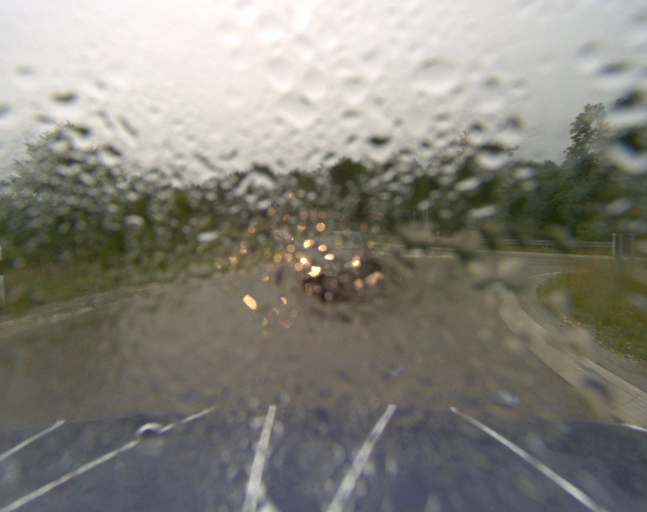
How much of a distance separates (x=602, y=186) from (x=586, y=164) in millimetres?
2181

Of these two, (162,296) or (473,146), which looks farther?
(473,146)

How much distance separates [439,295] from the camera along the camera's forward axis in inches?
357

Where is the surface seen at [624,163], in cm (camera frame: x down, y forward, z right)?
(-664, 2789, 2083)

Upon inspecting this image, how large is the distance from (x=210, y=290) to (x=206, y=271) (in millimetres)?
1921

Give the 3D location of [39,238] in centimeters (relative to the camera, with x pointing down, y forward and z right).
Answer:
(-56, 1112, -1004)

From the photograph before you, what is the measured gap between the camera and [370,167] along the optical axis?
4568 centimetres

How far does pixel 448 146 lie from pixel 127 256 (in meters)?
33.0

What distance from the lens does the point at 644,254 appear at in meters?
23.5

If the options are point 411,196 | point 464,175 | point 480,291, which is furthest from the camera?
point 411,196

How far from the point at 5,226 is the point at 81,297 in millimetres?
6496

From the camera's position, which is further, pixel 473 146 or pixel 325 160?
pixel 325 160

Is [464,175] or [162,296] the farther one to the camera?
[464,175]

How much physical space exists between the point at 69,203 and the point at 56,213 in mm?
939

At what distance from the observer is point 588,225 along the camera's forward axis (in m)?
30.0

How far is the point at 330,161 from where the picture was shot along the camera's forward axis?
52.5 m

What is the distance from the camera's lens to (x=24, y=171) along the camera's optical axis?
10.4 metres

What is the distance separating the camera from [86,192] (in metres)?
12.8

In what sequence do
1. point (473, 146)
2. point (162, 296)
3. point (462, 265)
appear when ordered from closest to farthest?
point (162, 296), point (462, 265), point (473, 146)

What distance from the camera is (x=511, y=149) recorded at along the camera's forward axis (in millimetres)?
39477

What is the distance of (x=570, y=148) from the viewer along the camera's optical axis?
3374 centimetres

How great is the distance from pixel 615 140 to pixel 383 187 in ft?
74.8

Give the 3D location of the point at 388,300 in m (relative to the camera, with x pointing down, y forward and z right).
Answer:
(0.98, 8.42, 1.38)
